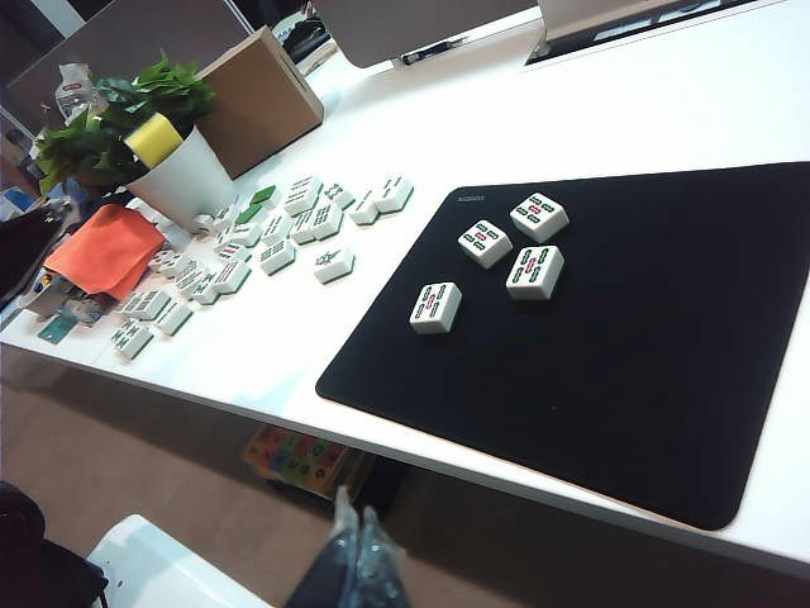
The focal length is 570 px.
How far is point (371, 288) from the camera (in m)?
0.623
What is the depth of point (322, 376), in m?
0.560
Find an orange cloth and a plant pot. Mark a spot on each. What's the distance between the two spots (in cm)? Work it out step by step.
Orange cloth: pixel (106, 248), depth ≈ 97.7 cm
Plant pot: pixel (190, 172), depth ≈ 96.5 cm
Offset in the image plane ≈ 19.2 cm
Depth offset = 97.7 - 96.5 = 1.2 cm
Total distance = sqrt(offset in the image plane^2 + depth offset^2) = sqrt(19.2^2 + 1.2^2) = 19.2 cm
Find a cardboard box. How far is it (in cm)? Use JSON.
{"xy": [261, 82], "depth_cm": 103.7}
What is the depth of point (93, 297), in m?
1.006
